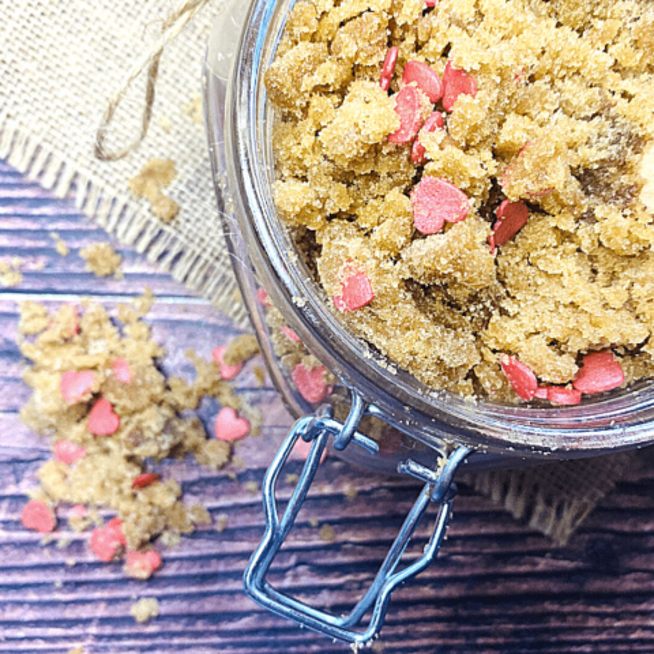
Say the depth of the metal wire clasp at [391, 562]. Write numbers in words. Seven inches
How far away does point [93, 315] sit from the point where this was shot? Write numbers in words. Eight inches
In this picture, how far from the camera is the red heart sprinkle at [438, 205]? Write numbers in words. Six inches
I'm wondering how far the red heart sprinkle at [438, 205] is from the metal wire clasp at [391, 562]. Write numbers in words. Three inches
Depth of point [606, 533] from the viewer? Write numbers in words. Eight inches
What's the distance to point [194, 265] from the camera position? Write numbers in words. Eight inches
Distance of point [592, 496] from the lens? Write numbers in words. Eight inches
